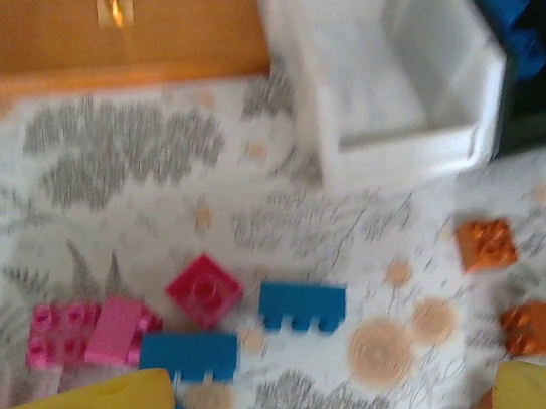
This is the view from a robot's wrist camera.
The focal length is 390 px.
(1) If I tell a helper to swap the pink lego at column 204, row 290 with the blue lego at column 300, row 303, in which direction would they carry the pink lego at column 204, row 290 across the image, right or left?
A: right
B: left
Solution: A
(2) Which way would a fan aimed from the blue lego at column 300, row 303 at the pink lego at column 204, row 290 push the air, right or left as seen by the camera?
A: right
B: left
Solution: B
